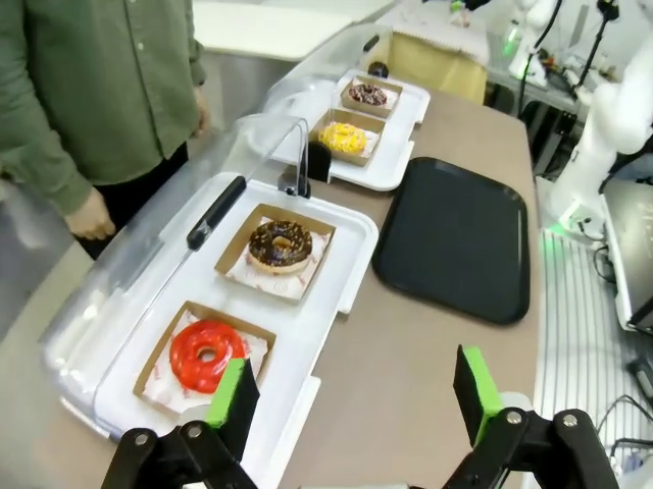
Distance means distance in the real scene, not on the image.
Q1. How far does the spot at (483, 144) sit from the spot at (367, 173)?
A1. 0.352 meters

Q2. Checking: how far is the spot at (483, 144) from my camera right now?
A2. 0.824 meters

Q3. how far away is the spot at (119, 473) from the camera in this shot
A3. 0.072 meters

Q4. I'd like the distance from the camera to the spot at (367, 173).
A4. 0.689 meters

